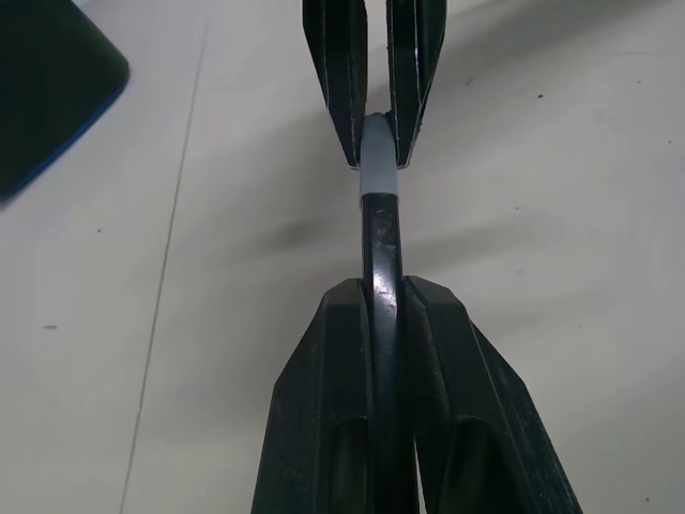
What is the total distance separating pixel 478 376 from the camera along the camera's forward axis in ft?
0.21

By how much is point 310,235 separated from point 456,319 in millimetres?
138

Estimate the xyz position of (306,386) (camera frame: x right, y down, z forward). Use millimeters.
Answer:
(-6, 19, 64)

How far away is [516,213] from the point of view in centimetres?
16.6

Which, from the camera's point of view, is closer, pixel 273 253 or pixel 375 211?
pixel 375 211

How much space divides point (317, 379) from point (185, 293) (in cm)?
18.0

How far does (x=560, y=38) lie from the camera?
0.20 meters

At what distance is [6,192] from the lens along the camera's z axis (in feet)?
1.23

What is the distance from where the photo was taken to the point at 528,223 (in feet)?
0.53

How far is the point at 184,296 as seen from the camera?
8.85 inches

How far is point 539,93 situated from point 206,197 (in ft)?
0.62

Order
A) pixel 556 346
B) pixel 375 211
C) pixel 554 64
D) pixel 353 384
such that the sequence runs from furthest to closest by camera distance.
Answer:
pixel 554 64
pixel 556 346
pixel 375 211
pixel 353 384

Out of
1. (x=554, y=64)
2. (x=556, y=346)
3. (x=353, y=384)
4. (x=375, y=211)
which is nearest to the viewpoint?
(x=353, y=384)

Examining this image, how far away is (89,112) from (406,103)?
39.3 centimetres

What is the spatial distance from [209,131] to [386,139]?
0.22m

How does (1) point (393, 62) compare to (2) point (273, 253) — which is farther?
(2) point (273, 253)

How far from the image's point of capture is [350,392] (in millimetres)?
61

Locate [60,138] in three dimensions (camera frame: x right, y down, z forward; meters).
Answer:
(-0.258, -0.110, 0.381)

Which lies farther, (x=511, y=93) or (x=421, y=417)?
(x=511, y=93)

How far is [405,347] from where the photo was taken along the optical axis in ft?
0.27

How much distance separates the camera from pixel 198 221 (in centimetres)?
25.0

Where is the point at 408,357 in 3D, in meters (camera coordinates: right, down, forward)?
(0.012, 0.019, 0.079)

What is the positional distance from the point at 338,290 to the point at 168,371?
5.97 inches
